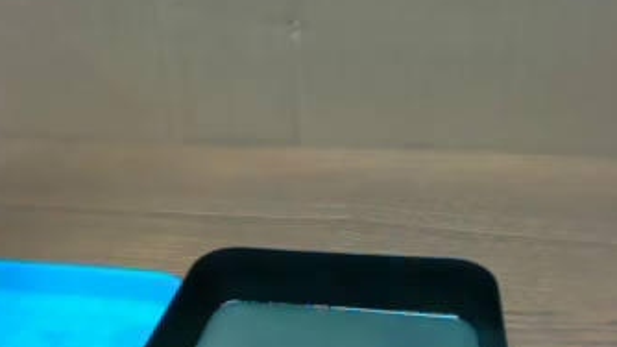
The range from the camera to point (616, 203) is 50 centimeters.
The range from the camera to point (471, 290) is 37 centimeters.
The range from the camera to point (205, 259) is 38 centimeters.
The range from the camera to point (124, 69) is 66 centimeters.
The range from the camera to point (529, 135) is 60 centimeters.
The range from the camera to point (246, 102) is 65 centimeters.
